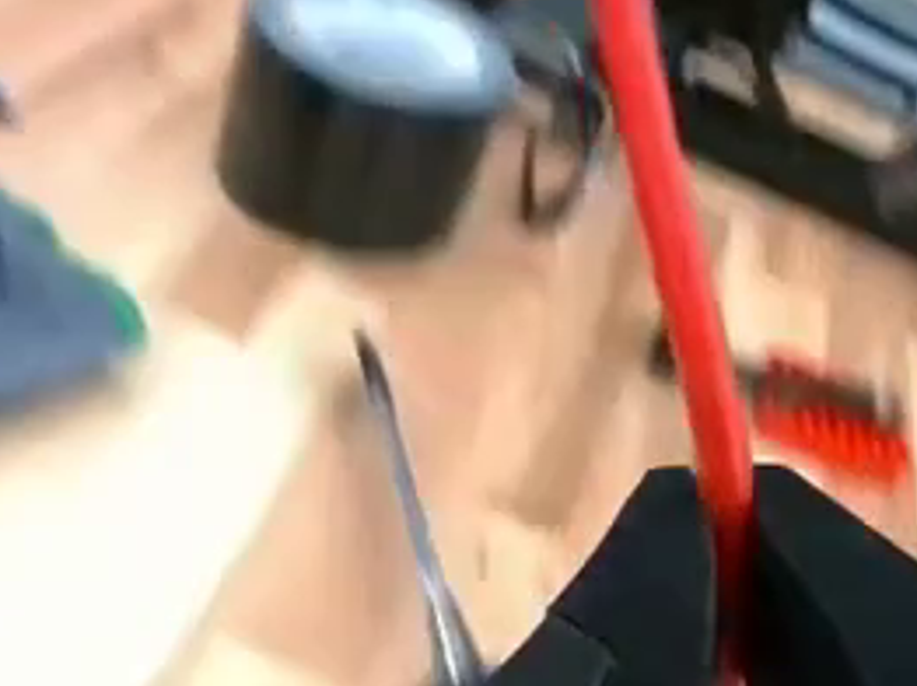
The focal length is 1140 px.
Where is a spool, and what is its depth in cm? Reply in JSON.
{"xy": [369, 89], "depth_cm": 40.6}
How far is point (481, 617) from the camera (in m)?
0.34
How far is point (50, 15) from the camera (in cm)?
50.1
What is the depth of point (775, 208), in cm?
62.4
